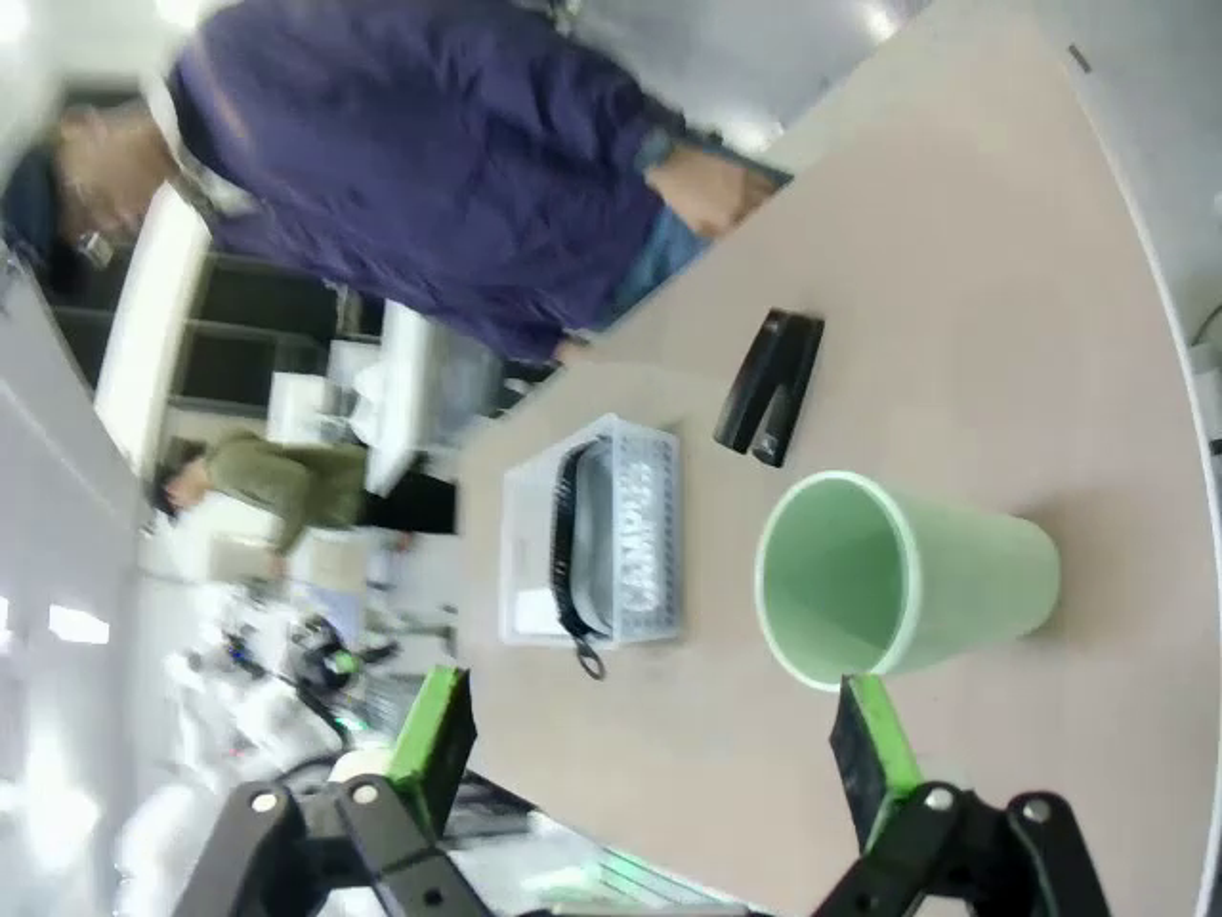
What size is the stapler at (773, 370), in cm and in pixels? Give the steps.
Actual size ~ 11.0 cm
Endpoints: (747, 452), (793, 313)
Size in pixels = sqrt((793 - 747)**2 + (452 - 313)**2) = 146 px
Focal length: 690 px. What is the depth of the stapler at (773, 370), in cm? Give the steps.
Depth = focal length * actual size / size in pixels = 690 * 11.0 / 146 = 52.0 cm
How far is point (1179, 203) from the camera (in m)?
0.79
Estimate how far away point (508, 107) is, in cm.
59.7
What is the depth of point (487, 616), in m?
1.09
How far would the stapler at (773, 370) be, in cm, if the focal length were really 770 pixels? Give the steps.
Depth = focal length * actual size / size in pixels = 770 * 11.0 / 146 = 58.0 cm
